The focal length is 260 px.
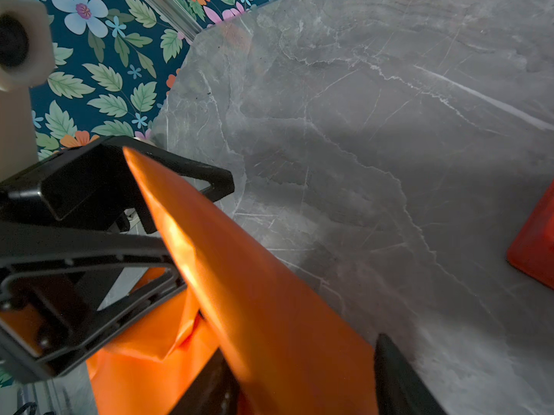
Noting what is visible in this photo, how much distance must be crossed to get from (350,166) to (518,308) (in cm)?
15.7

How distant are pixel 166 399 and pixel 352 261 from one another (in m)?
0.151

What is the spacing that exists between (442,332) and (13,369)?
8.52 inches

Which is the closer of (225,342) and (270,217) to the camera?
(225,342)

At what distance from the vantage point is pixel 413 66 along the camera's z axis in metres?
0.235

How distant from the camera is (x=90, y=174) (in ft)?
0.504

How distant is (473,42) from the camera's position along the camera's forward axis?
205mm

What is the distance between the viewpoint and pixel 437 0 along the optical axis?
0.241 m

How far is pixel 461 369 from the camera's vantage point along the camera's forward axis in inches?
5.91

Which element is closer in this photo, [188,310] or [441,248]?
[188,310]

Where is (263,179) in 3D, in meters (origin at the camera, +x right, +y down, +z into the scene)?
(-0.014, -0.033, 0.319)

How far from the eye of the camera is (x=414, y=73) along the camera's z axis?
232 millimetres

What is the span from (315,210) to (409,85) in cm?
14.2

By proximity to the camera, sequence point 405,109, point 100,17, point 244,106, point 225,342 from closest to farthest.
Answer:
1. point 225,342
2. point 405,109
3. point 244,106
4. point 100,17

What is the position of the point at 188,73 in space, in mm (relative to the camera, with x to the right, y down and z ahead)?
(-195, -280, 591)

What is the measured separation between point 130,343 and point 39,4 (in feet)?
0.467

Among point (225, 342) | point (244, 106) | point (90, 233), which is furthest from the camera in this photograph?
point (244, 106)

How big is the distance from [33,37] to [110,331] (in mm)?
122

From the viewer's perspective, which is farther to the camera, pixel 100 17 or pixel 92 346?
pixel 100 17

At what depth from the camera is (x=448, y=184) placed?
0.185 m

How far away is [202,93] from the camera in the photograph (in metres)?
0.511

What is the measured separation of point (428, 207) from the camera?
18.9cm

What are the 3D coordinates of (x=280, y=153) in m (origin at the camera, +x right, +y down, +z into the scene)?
(0.007, -0.062, 0.314)
